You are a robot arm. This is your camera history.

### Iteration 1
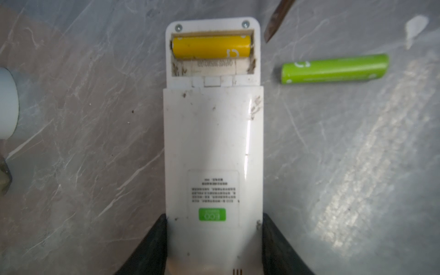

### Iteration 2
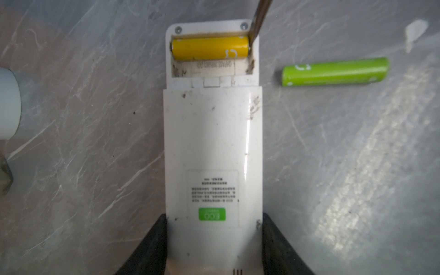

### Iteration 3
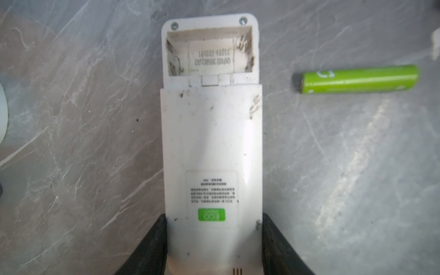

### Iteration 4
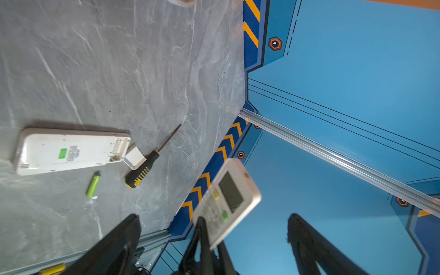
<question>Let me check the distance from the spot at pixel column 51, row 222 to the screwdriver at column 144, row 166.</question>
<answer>16.7 centimetres</answer>
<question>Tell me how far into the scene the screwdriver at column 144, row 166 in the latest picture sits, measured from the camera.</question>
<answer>36.2 centimetres</answer>
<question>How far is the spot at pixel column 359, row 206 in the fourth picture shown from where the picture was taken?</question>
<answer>67.8 centimetres</answer>
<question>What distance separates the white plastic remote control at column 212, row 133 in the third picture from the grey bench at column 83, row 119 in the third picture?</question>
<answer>13.6 centimetres</answer>
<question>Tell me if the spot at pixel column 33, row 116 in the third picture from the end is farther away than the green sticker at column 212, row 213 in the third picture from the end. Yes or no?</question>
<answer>yes</answer>
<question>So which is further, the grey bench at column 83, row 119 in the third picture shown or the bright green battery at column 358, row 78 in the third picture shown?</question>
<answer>the grey bench</answer>
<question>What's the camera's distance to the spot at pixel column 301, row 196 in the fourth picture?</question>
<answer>73.6 centimetres</answer>
